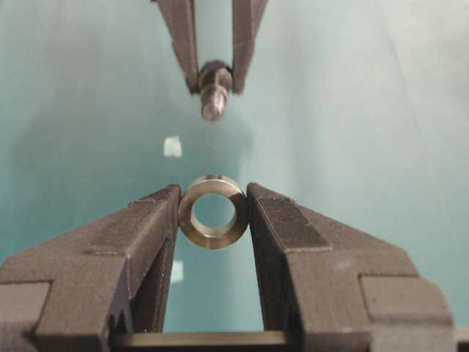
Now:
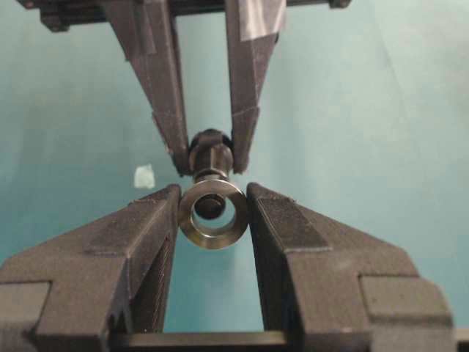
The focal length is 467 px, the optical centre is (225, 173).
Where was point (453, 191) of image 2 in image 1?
[430, 152]
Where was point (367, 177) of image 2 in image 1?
[354, 138]
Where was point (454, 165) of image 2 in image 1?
[432, 131]
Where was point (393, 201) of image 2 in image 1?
[377, 159]
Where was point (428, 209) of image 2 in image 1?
[407, 166]
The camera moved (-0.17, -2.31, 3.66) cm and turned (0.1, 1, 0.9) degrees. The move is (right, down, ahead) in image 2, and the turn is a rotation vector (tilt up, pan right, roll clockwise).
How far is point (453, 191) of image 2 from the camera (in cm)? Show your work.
Same point in image 1: (430, 152)
Lens distortion: small
Corrected for the turn = (430, 152) rotated by (-0.1, -1, -0.9) degrees = (420, 150)
Parallax in y = 150 - 191 = -41 px
Pixels from centre = 150 - 173 = -23 px
Depth = (focal length × move down - pixels from centre × move ahead) / parallax = (467 × (-2.31) - (-23) × 3.66) / (-41) = (-1078.77 - (-84.18)) / (-41) = -994.59 / (-41) = 24.3 cm
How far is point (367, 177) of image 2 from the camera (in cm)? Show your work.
Same point in image 1: (354, 138)
Lens distortion: small
Corrected for the turn = (354, 138) rotated by (-0.1, -1, -0.9) degrees = (345, 137)
Parallax in y = 137 - 177 = -40 px
Pixels from centre = 137 - 173 = -36 px
Depth = (focal length × move down - pixels from centre × move ahead) / parallax = (467 × (-2.31) - (-36) × 3.66) / (-40) = (-1078.77 - (-131.76)) / (-40) = -947.01 / (-40) = 23.7 cm
